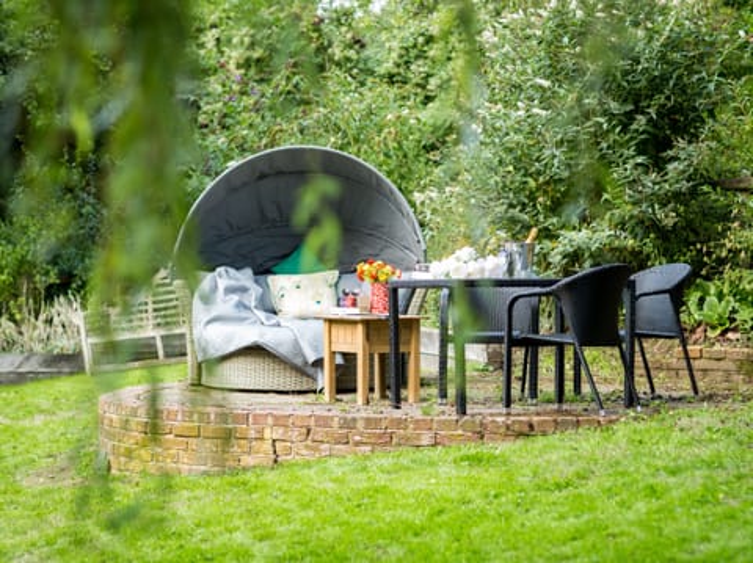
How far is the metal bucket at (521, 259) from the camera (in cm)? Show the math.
Opposite edges: (519, 242), (519, 277)
Physical size ≈ 19.1 cm
Size in the image = 277 − 242 = 35 px
Focal length ≈ 2360 px
Depth = focal length × physical size / size in the image = 2360 × 19.1 / 35 = 1287.9 cm
